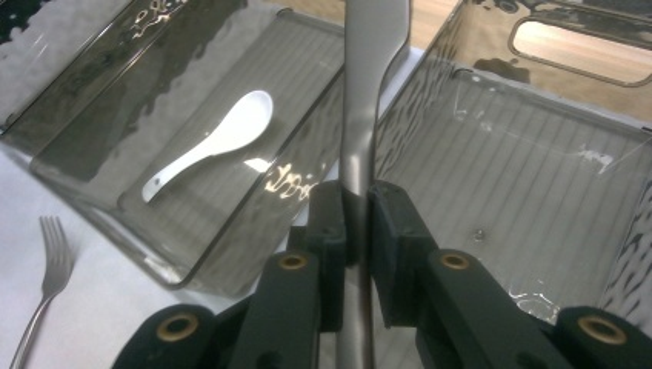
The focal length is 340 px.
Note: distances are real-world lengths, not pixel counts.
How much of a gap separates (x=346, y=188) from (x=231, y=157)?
21.9cm

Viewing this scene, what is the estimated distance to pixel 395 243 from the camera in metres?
0.068

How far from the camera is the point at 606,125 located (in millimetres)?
239

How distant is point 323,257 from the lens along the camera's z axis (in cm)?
6.8

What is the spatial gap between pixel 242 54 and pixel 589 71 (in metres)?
0.290

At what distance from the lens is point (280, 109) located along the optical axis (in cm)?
29.7

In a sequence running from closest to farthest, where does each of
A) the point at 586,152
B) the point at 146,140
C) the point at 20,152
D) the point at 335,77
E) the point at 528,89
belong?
1. the point at 335,77
2. the point at 586,152
3. the point at 528,89
4. the point at 146,140
5. the point at 20,152

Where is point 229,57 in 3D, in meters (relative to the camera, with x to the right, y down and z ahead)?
(-0.095, -0.126, 0.331)

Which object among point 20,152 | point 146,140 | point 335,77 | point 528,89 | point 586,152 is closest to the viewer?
point 335,77

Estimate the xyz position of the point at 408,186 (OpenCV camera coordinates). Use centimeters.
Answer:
(6.1, 0.2, 24.8)

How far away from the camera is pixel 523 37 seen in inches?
9.21

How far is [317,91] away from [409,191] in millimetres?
123

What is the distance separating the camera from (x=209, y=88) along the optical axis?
1.058 ft

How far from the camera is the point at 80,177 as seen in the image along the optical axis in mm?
309

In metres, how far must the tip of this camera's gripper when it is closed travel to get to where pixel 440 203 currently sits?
0.145

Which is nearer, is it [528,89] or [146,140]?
[528,89]

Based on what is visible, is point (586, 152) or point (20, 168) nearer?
point (586, 152)

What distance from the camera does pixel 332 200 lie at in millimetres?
83

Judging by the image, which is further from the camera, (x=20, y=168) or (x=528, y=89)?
(x=20, y=168)

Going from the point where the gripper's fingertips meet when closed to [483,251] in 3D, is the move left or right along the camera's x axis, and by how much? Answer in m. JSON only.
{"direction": "right", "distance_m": 0.095}

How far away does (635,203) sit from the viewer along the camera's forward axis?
21.5 centimetres

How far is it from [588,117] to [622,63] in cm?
4.2

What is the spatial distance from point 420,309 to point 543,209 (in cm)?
19.8

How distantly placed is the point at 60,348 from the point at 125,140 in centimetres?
17.7

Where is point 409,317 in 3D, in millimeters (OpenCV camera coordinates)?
(19, 29, 74)

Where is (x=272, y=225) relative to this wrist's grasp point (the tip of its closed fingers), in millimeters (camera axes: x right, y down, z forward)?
(-44, 20, 110)

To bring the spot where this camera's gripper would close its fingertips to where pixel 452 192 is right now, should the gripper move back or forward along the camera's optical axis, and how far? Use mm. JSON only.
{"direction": "forward", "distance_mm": 127}
